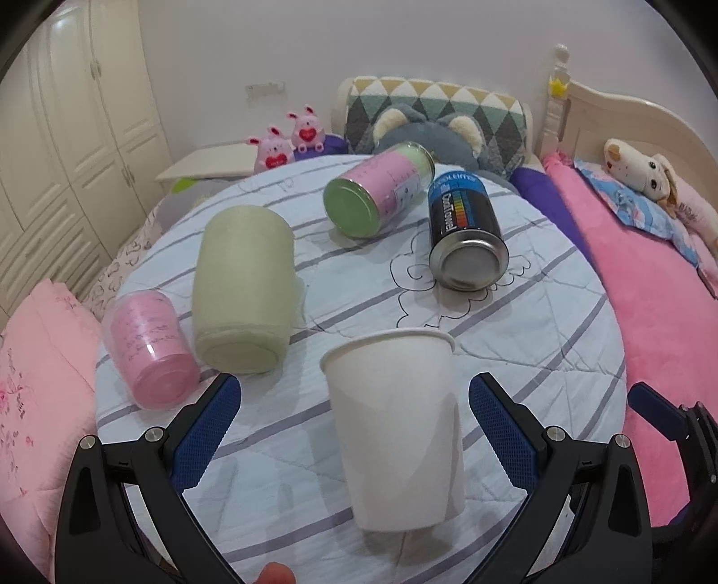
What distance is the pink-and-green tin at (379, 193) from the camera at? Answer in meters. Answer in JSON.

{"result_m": 0.233}

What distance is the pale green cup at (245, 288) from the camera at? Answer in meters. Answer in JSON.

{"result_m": 0.155}

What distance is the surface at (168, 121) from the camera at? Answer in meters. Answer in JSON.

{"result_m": 1.250}

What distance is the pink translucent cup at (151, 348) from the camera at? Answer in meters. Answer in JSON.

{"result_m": 0.135}

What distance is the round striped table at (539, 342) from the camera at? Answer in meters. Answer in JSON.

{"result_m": 0.178}

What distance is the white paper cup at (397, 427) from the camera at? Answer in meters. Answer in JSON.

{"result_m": 0.100}

